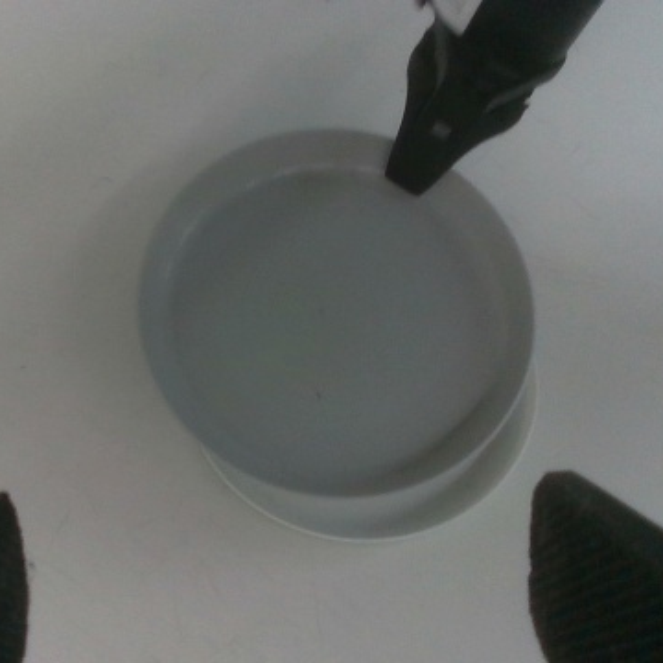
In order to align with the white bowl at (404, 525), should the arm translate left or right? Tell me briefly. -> Right!
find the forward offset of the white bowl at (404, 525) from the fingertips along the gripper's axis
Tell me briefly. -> About 255 mm along the axis.
